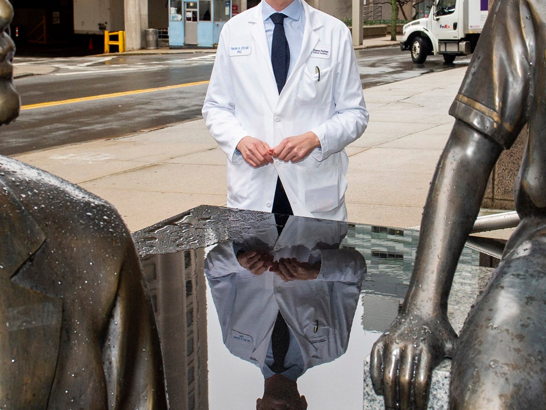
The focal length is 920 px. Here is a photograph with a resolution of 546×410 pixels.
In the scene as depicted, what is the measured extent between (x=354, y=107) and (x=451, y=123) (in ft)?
27.9

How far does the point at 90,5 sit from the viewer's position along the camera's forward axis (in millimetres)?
38592

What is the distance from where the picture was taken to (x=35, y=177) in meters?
1.32

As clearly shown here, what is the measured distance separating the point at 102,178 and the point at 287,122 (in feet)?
15.2

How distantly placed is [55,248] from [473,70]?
1.26m

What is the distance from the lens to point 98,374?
121 centimetres

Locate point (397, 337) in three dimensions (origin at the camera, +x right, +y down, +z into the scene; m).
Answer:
(0.26, 0.28, 1.97)

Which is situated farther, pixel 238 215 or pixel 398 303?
pixel 238 215

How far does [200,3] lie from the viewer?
34.8 m

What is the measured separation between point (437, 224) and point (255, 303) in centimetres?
147

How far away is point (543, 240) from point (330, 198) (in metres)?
2.56

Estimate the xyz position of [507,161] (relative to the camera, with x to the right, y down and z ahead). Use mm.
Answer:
(1693, -317, 6592)

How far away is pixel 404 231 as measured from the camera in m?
4.66

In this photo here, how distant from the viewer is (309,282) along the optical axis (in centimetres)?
360

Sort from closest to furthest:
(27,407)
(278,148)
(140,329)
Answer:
(27,407)
(140,329)
(278,148)

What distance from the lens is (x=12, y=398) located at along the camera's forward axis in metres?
1.09

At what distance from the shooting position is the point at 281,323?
3.26 m

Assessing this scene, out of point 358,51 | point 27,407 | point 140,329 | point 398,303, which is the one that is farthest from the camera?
point 358,51

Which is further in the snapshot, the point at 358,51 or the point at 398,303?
the point at 358,51

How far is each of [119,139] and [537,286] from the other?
985 centimetres

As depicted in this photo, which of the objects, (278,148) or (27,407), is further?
(278,148)

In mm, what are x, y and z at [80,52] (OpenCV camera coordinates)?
(-6941, -5514, 33283)

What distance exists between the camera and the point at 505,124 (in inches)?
82.7
